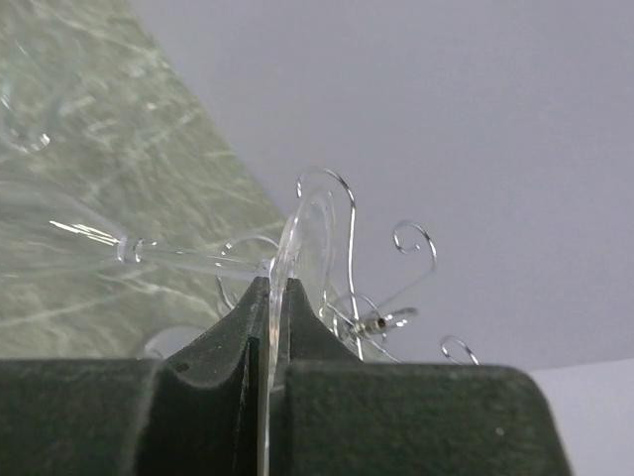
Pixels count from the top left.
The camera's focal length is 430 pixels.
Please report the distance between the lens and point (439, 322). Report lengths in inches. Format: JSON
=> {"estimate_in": 27.5}
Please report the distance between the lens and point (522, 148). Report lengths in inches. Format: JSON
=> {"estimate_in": 20.2}
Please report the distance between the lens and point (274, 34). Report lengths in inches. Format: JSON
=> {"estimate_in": 23.8}
